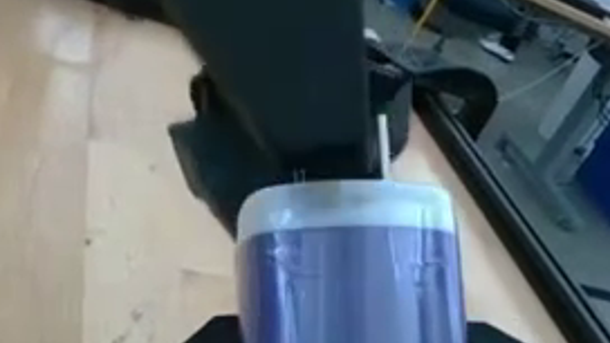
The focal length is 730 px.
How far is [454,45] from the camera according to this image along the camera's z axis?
12.593 feet

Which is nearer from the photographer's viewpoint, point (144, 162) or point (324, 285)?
point (324, 285)

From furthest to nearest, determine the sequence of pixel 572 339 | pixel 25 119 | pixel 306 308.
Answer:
1. pixel 572 339
2. pixel 25 119
3. pixel 306 308

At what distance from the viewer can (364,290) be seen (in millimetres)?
84

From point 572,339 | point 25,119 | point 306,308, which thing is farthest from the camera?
point 572,339

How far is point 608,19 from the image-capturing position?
2.62 metres

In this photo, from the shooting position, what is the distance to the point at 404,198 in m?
0.09

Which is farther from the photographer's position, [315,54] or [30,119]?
[30,119]

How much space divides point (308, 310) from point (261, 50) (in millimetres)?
32

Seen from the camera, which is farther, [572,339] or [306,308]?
[572,339]

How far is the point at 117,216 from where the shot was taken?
36.4 cm

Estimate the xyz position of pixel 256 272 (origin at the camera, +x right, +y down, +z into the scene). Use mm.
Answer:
(-6, 12, 90)

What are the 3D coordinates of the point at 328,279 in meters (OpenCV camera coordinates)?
(0.003, 0.013, 0.084)

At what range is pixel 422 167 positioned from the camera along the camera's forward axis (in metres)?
0.59

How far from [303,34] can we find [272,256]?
1.09 inches

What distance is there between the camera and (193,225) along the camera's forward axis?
0.39 m

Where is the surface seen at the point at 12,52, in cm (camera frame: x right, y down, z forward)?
(-18.3, -7.4, 45.5)

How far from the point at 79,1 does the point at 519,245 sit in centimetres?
37.6

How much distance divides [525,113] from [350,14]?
12.322ft

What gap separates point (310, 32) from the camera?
9.2 centimetres

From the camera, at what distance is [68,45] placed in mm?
496

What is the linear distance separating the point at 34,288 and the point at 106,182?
95 mm
